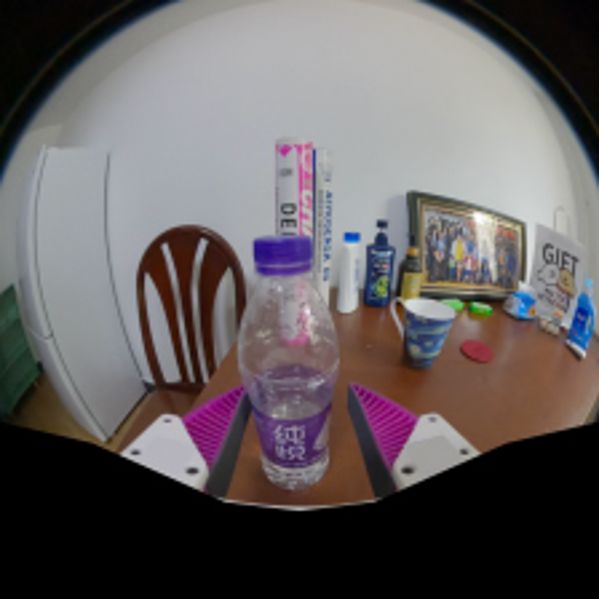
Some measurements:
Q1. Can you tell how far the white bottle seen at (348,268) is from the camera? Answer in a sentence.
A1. Judging by eye, the white bottle seen at (348,268) is 557 millimetres from the camera.

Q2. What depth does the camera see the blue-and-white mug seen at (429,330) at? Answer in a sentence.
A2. The blue-and-white mug seen at (429,330) appears at a camera distance of 318 millimetres.

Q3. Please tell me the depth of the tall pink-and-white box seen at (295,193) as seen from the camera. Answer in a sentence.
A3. The photo places the tall pink-and-white box seen at (295,193) at a depth of 356 millimetres.

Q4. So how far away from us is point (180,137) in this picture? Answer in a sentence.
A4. The distance between the camera and point (180,137) comes out to 642 millimetres.

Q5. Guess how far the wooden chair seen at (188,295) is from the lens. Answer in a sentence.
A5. The depth at the wooden chair seen at (188,295) is 703 millimetres.

